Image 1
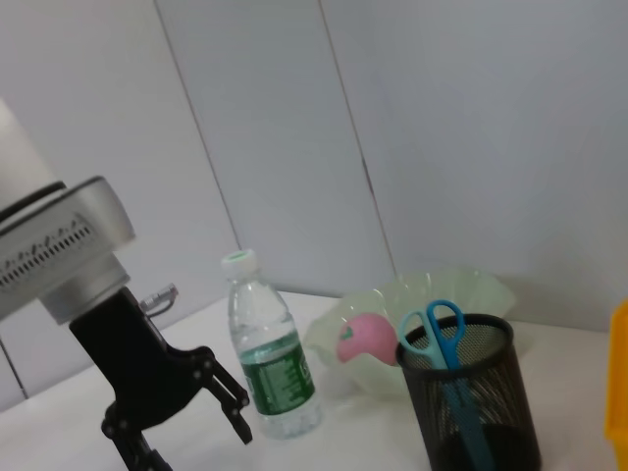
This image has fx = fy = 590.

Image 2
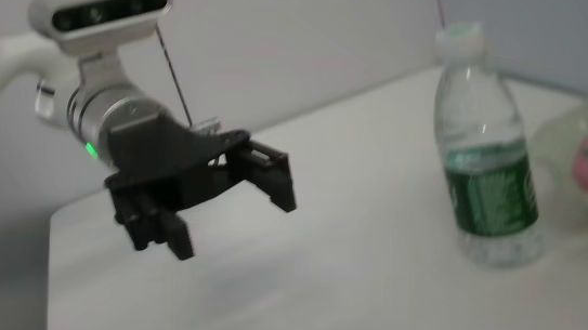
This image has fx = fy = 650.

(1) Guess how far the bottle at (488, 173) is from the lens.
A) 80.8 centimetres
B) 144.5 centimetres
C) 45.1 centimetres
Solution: C
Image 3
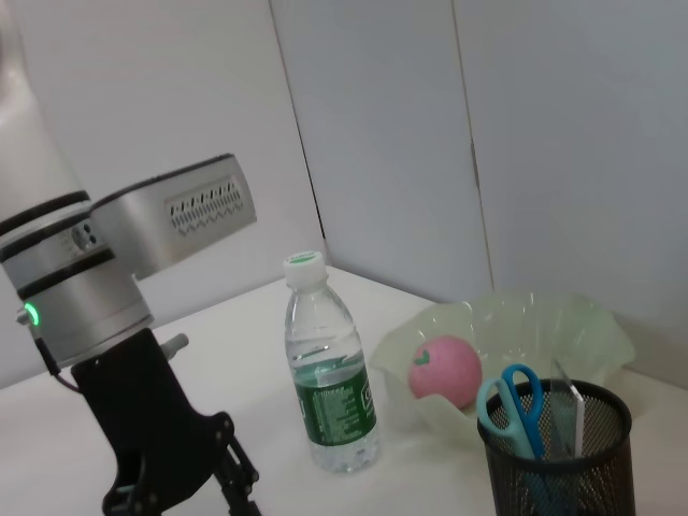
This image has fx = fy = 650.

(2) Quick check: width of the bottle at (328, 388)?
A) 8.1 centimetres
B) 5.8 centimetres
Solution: B
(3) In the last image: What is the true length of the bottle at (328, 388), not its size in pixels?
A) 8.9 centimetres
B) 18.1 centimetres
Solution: B
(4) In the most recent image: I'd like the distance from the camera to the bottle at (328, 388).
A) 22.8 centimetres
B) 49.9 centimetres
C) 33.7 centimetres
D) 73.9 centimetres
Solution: B
